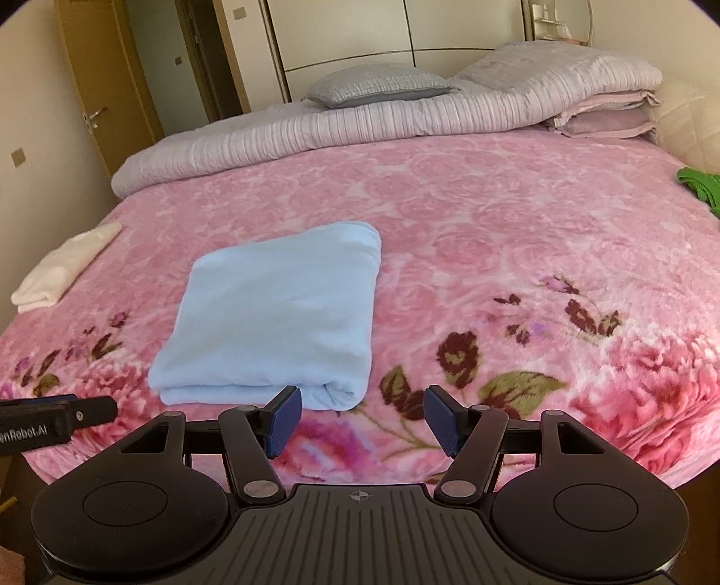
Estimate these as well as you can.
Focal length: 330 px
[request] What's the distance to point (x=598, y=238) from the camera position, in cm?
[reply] approx. 41.4 cm
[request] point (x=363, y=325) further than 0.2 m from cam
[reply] yep
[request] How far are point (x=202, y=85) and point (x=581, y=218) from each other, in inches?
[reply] approx. 158.4 in
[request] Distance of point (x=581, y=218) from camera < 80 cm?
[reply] yep
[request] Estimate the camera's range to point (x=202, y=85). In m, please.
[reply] approx. 2.854 m
